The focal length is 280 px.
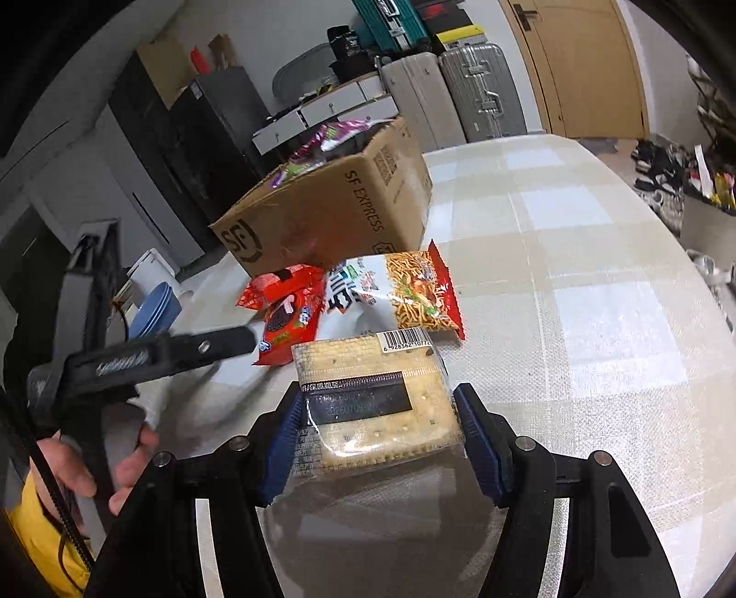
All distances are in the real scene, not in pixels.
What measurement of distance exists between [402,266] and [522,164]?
0.252m

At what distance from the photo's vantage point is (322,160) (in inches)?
7.04

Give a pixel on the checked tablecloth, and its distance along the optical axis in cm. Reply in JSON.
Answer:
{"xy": [598, 299], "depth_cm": 13.2}

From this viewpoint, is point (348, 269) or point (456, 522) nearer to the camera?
point (456, 522)

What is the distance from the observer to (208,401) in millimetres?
213

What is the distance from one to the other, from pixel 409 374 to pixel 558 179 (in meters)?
0.271

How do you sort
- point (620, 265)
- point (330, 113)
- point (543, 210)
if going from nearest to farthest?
point (620, 265)
point (543, 210)
point (330, 113)

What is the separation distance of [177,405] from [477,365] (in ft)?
0.947

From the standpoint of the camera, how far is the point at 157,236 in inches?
88.51

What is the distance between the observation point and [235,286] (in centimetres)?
36.2

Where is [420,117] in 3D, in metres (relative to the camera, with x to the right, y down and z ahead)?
(0.195, -1.019, 1.153)

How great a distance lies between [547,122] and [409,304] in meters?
1.986

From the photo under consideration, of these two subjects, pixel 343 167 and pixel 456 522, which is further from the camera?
pixel 343 167

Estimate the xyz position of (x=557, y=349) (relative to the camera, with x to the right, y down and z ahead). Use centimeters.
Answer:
(9.2, 1.6, 12.8)

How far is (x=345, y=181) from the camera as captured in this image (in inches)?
6.73

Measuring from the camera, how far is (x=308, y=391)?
0.359ft

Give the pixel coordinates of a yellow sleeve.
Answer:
(42,543)

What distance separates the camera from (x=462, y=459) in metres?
0.113

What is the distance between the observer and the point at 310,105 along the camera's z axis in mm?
1180
